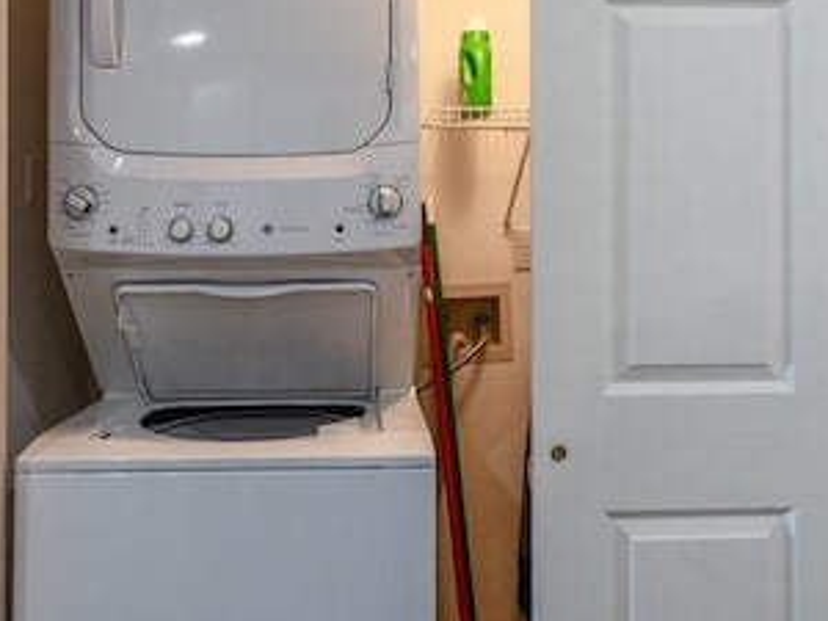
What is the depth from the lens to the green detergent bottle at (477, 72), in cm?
235.5
